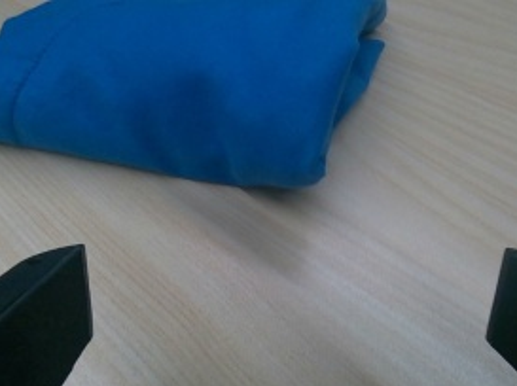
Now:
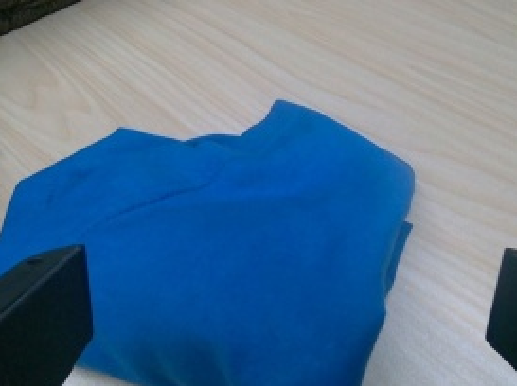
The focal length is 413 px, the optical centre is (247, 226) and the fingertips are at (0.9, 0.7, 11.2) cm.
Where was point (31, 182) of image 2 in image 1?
[17, 19]
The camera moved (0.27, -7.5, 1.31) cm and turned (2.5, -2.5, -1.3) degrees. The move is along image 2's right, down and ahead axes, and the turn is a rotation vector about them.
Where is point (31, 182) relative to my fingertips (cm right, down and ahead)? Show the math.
Match in image 1: (17, 19)
Lens distortion: small
Without the rotation = (17, 19) rotated by (-2.5, 2.5, 1.3) degrees = (49, 41)
Disparity in y = 41 - 182 = -141 px
Pixels from centre = 41 - 226 = -185 px
Depth = (focal length · move down - pixels from centre · move ahead) / disparity = (413 · (-7.5) - (-185) · 1.31) / (-141) = (-3097.5 - (-242.35)) / (-141) = -2855.15 / (-141) = 20.2 cm
Right of the camera = (x - centre x) · depth / focal length = (31 - 247) · 20.2 / 413 = -10.6 cm
Down from the camera = (y - centre y) · depth / focal length = (182 - 226) · 20.2 / 413 = -2.2 cm
Offset = (right, down, depth) - fingertips = (-10.6, -2.2, 20.2) - (0.9, 0.7, 11.2) = (-11.5, -2.9, 9.0) cm
Between the fingers? no
